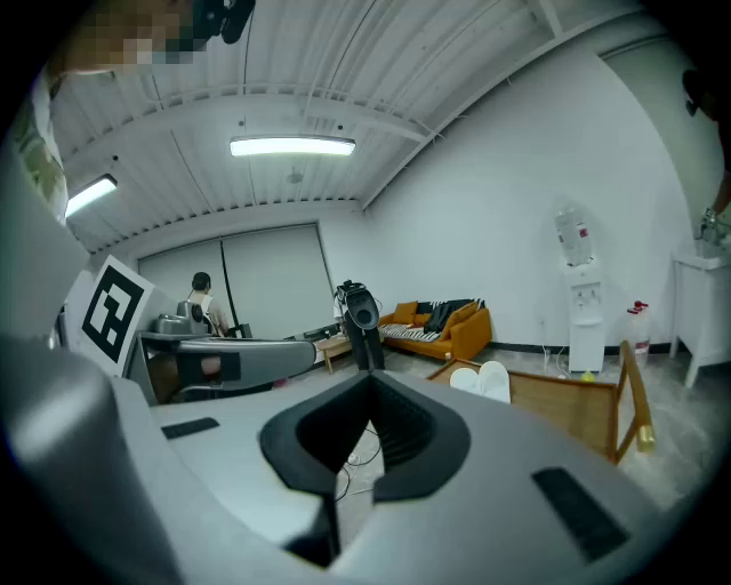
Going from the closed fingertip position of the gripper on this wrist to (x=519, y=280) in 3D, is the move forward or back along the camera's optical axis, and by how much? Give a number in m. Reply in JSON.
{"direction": "forward", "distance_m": 1.281}

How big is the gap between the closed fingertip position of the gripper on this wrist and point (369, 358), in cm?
215.3

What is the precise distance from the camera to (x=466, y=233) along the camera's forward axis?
178.2cm

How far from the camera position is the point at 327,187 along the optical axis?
2.606 meters

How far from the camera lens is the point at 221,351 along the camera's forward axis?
0.084 metres

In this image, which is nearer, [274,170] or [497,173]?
[497,173]

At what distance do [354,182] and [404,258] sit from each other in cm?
157.5

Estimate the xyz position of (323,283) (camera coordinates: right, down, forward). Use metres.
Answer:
(-0.850, -0.071, 3.080)

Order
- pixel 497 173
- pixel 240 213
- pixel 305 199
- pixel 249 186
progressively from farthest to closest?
1. pixel 305 199
2. pixel 240 213
3. pixel 249 186
4. pixel 497 173

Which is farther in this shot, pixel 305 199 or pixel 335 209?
pixel 335 209

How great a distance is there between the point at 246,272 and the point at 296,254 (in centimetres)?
91.9

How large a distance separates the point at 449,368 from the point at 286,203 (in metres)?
3.245

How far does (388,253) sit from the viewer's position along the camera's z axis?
10.202 ft

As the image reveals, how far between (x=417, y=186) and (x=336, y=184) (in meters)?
1.319

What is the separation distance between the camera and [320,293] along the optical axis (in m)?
3.031

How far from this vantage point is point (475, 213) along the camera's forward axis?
161.5cm

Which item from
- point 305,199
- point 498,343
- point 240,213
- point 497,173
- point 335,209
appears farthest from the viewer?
point 335,209

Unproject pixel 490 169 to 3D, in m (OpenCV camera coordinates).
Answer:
(1.217, -1.195, 1.313)

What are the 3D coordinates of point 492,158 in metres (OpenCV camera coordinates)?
(1.226, -1.295, 1.244)

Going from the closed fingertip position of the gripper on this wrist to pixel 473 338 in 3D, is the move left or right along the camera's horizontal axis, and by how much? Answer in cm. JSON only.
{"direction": "right", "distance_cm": 106.2}

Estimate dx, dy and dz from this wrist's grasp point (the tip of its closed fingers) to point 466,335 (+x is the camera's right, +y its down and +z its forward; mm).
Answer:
(946, 411, 1402)

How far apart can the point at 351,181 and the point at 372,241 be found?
122.7cm

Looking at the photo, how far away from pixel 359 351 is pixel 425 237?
1.778m

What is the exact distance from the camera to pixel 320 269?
3085 mm

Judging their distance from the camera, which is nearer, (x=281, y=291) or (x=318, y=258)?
(x=281, y=291)

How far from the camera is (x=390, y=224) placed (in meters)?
2.898

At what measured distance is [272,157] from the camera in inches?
61.19
